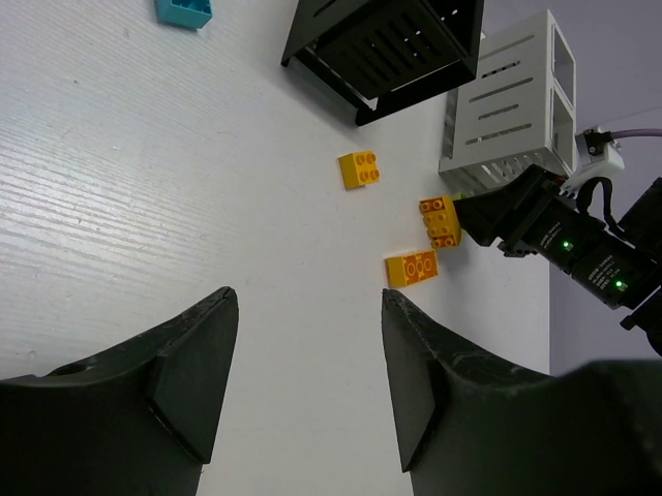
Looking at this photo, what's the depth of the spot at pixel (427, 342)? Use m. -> about 0.092 m
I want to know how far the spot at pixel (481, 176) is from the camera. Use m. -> about 0.533 m
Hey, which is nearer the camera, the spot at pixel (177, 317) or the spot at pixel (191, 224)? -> the spot at pixel (177, 317)
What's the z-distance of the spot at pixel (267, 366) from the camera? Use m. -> about 0.323 m
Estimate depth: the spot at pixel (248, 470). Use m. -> about 0.303 m
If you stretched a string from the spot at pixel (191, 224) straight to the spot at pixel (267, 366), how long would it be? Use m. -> about 0.125 m
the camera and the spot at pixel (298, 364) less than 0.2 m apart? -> no
